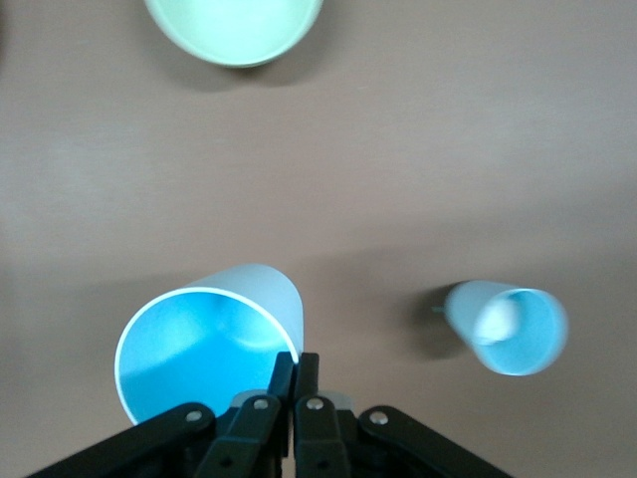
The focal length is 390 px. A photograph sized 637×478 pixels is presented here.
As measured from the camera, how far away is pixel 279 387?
131 mm

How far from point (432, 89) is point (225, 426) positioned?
13.86 inches

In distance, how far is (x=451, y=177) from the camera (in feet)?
1.250

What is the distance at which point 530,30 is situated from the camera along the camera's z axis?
1.215ft

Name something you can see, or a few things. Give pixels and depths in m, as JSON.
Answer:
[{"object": "cup", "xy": [204, 349], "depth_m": 0.211}]

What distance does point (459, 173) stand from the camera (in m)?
0.381

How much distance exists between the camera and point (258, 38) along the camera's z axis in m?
0.333

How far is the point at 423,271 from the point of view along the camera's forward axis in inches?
15.38

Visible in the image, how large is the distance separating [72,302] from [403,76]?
0.378 meters

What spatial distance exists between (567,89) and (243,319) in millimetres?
385

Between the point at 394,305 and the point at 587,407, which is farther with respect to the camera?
the point at 587,407

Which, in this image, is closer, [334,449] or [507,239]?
[334,449]

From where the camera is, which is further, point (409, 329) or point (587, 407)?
point (587, 407)

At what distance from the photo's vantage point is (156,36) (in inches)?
13.36

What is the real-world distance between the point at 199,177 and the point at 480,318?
28.1 cm

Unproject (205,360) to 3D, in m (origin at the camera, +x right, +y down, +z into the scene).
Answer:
(-0.062, 0.063, 0.205)

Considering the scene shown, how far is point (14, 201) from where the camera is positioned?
34.4cm

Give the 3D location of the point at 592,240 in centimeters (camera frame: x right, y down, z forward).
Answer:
(28.7, -0.3, 40.5)
